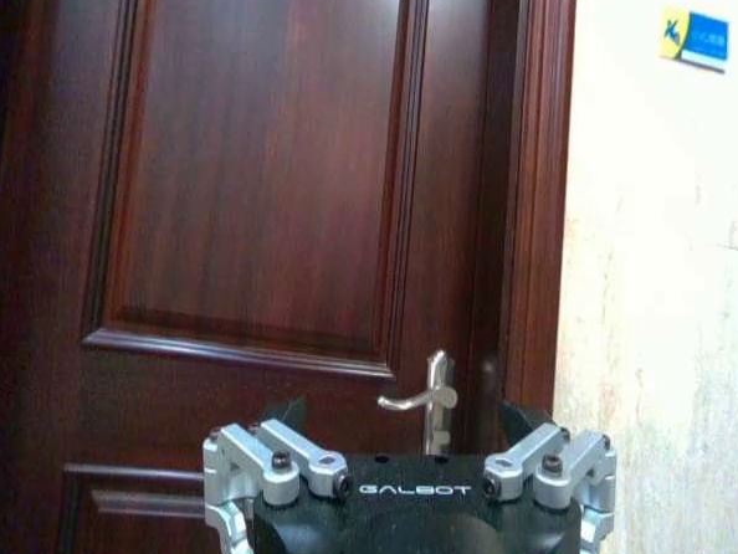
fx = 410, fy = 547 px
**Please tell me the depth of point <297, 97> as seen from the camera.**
0.609 m.

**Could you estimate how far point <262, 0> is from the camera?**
0.609 m.

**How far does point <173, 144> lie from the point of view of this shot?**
0.582 m.

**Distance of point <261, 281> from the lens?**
0.591 m.

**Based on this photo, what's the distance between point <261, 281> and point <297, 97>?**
0.213 m.

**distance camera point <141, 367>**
0.563 m.

